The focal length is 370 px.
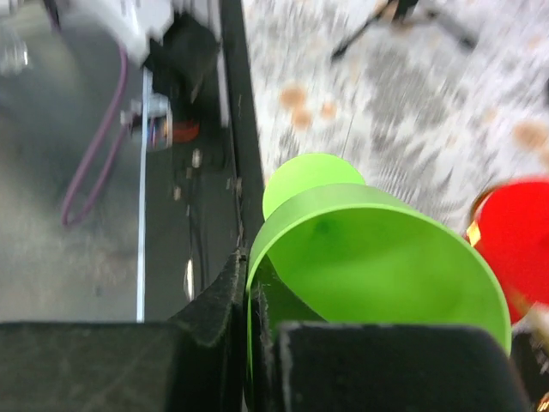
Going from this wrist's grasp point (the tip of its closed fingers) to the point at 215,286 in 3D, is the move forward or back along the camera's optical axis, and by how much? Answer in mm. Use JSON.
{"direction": "back", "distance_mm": 48}

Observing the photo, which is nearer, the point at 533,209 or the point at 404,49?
the point at 533,209

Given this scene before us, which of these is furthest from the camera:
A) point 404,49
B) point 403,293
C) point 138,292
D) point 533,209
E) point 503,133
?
point 404,49

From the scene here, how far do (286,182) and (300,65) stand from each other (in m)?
0.366

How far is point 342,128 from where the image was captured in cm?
50.5

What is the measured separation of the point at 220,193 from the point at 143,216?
0.104 meters

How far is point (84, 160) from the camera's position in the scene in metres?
0.520

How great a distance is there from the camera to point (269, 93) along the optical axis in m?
0.541

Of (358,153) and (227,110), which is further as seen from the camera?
(227,110)

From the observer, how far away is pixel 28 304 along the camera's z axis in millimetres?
438

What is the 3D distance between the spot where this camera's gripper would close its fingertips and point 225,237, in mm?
310

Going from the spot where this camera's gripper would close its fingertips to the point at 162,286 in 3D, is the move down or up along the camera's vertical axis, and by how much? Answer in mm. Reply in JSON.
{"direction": "down", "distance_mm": 75}

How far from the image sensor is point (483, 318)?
0.117m

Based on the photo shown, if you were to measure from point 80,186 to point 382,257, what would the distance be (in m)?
0.473

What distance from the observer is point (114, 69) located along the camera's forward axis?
0.589 metres

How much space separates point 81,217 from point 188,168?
0.516ft

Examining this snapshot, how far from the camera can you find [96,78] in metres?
0.585

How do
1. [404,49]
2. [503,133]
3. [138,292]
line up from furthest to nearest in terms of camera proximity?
[404,49]
[503,133]
[138,292]

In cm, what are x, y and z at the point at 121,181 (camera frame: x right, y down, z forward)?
(-21.2, -3.4, 49.9)

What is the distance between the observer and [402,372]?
3.1cm

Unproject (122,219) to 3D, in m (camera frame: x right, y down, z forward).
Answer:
(-0.200, 0.017, 0.475)

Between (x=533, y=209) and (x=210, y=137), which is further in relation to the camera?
(x=210, y=137)

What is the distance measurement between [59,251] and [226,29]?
0.424 m

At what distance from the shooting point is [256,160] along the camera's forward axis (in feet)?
1.642

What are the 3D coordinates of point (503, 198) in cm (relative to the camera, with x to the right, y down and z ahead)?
(13.0, -0.4, 21.8)

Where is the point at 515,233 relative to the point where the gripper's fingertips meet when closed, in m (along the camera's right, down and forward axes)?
(0.142, -0.005, 0.060)

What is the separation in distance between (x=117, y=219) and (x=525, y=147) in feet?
1.715
